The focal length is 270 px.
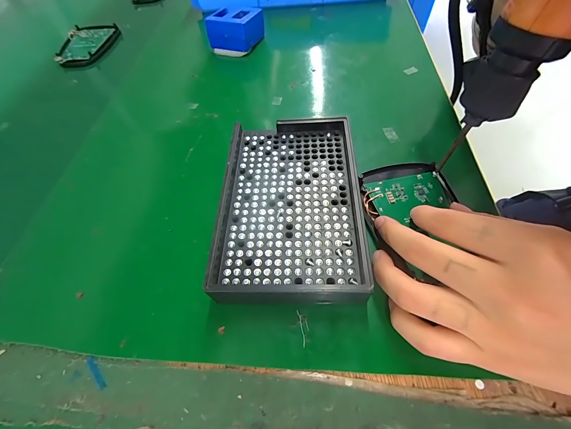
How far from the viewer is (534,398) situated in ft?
0.416

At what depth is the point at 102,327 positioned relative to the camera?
658 millimetres

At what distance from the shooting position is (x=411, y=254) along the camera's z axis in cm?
13.6

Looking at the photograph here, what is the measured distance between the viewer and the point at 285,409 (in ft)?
0.430

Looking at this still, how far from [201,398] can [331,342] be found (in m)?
0.073

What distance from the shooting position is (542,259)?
0.101 metres

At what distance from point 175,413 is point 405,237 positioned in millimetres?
148

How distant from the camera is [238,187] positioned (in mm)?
192

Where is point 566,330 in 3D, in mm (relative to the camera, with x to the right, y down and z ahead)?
(106, 44, 101)

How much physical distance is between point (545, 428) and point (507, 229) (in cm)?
9.1

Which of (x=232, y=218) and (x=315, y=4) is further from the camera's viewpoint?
(x=315, y=4)

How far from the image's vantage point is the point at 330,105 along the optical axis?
0.850ft

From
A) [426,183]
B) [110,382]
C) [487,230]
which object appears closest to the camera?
[487,230]

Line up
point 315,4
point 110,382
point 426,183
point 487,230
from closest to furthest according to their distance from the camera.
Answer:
1. point 487,230
2. point 110,382
3. point 426,183
4. point 315,4

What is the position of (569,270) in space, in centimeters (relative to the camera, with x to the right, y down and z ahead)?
(10.5, 2.0, 9.8)

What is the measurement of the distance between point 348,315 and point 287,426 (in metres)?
0.061

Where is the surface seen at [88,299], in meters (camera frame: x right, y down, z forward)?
(-0.477, 0.206, 0.655)

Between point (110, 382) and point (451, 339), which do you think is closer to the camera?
point (451, 339)

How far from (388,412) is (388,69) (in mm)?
295

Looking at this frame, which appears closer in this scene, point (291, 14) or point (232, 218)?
point (232, 218)

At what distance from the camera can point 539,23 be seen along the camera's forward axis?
11.1 centimetres

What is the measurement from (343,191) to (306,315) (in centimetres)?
8.3

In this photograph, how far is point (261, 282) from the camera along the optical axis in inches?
6.05
